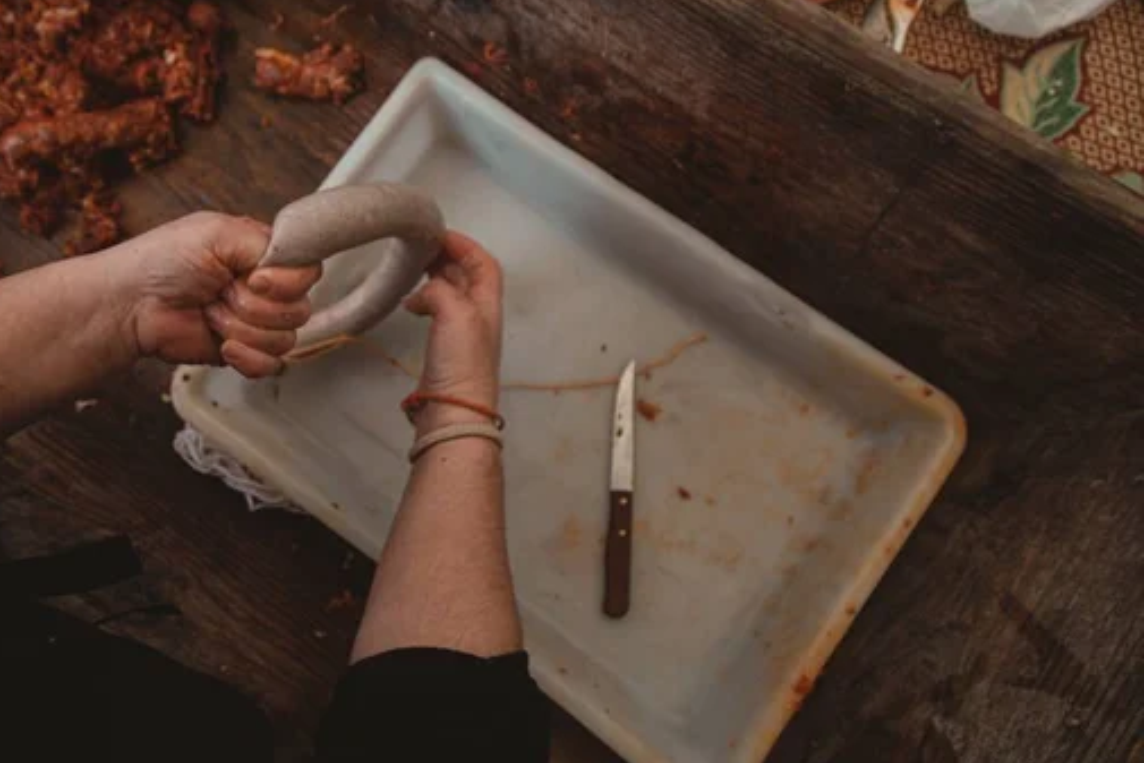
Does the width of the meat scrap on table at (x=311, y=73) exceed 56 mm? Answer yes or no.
No
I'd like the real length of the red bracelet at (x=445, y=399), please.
~69 mm
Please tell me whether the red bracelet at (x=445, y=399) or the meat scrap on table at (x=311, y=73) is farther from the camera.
The meat scrap on table
